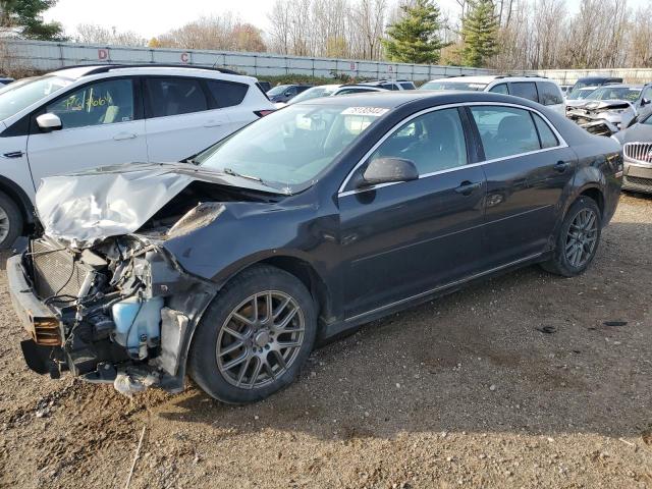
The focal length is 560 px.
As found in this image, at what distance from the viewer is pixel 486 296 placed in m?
4.86

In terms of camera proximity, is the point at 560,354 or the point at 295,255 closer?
the point at 295,255

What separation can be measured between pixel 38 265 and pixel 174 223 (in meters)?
1.03

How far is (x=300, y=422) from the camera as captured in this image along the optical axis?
3121 millimetres

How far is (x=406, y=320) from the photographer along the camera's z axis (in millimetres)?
4383

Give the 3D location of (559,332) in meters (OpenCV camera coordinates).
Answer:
(1.75, 0.66, 4.21)

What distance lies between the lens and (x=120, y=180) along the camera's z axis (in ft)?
11.3

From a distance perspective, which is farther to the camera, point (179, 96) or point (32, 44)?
point (32, 44)

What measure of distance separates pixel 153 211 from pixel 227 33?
238ft

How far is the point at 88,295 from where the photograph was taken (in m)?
2.89

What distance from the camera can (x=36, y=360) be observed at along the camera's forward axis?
9.61ft

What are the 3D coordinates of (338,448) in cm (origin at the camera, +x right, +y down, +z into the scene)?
(7, 105, 290)

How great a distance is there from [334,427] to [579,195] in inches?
132

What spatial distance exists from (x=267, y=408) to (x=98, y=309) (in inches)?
43.2

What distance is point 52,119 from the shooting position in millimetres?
5855

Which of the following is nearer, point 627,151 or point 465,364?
point 465,364

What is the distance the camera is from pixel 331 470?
9.00 ft

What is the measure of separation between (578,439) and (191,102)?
19.1 feet

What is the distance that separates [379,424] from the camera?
310cm

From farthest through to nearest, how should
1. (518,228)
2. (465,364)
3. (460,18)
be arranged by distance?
(460,18) → (518,228) → (465,364)

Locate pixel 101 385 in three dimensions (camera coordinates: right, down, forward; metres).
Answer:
(-1.37, 0.86, 3.43)

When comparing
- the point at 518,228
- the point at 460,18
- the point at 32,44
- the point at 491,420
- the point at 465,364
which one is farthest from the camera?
the point at 460,18

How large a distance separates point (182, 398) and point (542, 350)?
2.44 m
